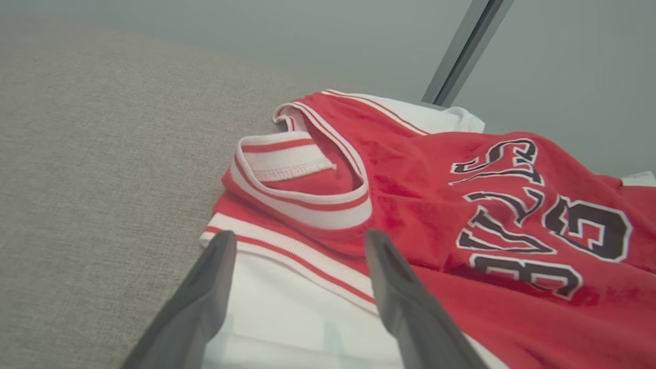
1. What is the distance between the camera and the point at (18,353)?
1: 4 in 2: 8 in 3: 1 in 4: 2 in
1: 4 in
2. the camera and the point at (628,94) more than 60 in apart?
1: No 2: Yes
1: No
3. So which is further, the point at (367,304) or the point at (563,248)?
1: the point at (367,304) 2: the point at (563,248)
2: the point at (563,248)
4. What depth would a depth sensor at the camera report for the point at (83,257)?
1: 5 in 2: 3 in
1: 5 in
5. Distance from the point at (367,304) to the point at (628,94)?
1: 34 in 2: 17 in 3: 68 in 4: 8 in
1: 34 in
6. Compute the depth of the point at (415,137) in camera coordinates.
1: 7 in 2: 15 in 3: 10 in
3: 10 in
7. Give the depth of the point at (57,74) relative to the camera.
1: 9 in 2: 16 in
1: 9 in
